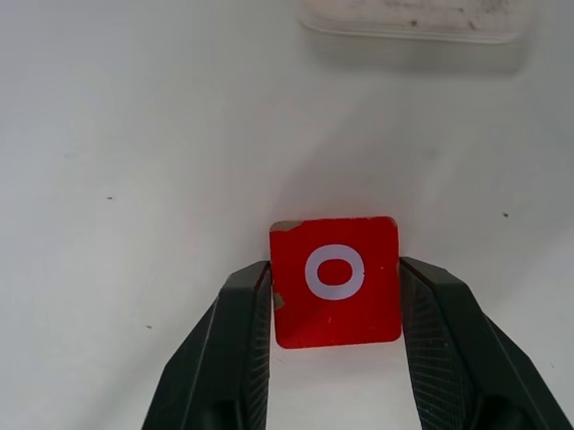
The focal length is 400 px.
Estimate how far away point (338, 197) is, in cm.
10.7
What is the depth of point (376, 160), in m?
0.10
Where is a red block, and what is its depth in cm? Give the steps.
Position in the image: (335, 266)
Edge pixels: (273, 285), (398, 278)
Size in pixels = √((398 − 273)² + (285 − 278)²) = 125 px
Physical size ≈ 3.0 cm
Depth = focal length × physical size / size in pixels = 400 × 3.0 / 125 = 9.6 cm
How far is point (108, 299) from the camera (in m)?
0.11
